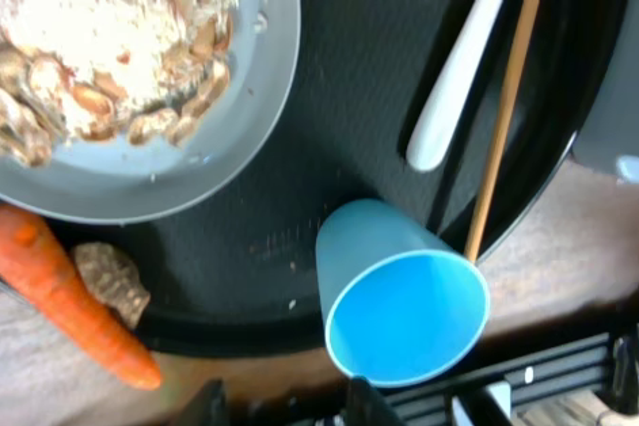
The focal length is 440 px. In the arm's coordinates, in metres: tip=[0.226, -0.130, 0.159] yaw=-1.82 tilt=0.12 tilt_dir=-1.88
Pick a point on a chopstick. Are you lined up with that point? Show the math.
Chopstick: at (524, 48)
Where the gripper would land: (254, 170)
Gap right in the picture ≈ 0.136 m
Gap up in the picture ≈ 0.063 m
Picture right, in the arm's axes = (cos(yaw), sin(yaw)) = (cos(-1.82), sin(-1.82)) = (-0.247, -0.969)
Picture up, in the arm's axes = (-sin(yaw), cos(yaw)) = (0.969, -0.247)
Move = gap right * picture right + gap up * picture up = 0.136 * (-0.247, -0.969) + 0.063 * (0.969, -0.247) = (0.027, -0.147) m
New position = tip + move = (0.226, -0.130) + (0.027, -0.147) = (0.253, -0.277) m
Distance to move = sqrt(0.027^2 + (-0.147)^2) = 0.149 m
Lined up (within 0.02 m)? 0.149 >= 0.02, so no
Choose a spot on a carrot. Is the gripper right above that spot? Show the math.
Carrot: at (14, 242)
Where the gripper would land: (254, 170)
Gap right in the picture ≈ -0.120 m
Gap up in the picture ≈ -0.022 m
Picture right, in the arm's axes = (cos(yaw), sin(yaw)) = (cos(-1.82), sin(-1.82)) = (-0.247, -0.969)
Picture up, in the arm's axes = (-sin(yaw), cos(yaw)) = (0.969, -0.247)
Move = gap right * picture right + gap up * picture up = -0.120 * (-0.247, -0.969) + (-0.022) * (0.969, -0.247) = (0.008, 0.122) m
New position = tip + move = (0.226, -0.130) + (0.008, 0.122) = (0.234, -0.008) m
Distance to move = sqrt(0.008^2 + 0.122^2) = 0.122 m
Lined up (within 0.02 m)? 0.122 >= 0.02, so no
